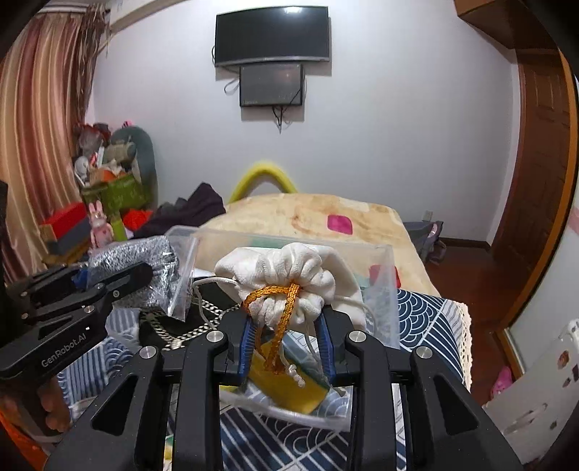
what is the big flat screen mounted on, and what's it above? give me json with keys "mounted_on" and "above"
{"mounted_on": "wall", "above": "a smaller dark box-like panel"}
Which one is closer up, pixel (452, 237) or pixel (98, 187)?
Pixel (98, 187)
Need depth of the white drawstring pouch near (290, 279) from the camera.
0.1 metres
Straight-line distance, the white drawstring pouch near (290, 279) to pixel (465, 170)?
1.9 metres
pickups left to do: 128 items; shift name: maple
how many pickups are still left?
128 items left
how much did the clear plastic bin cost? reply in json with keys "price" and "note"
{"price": null, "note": "can't tell the price from the photo"}
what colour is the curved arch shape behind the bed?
the arch shape is yellow.
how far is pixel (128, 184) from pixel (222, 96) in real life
0.9 metres
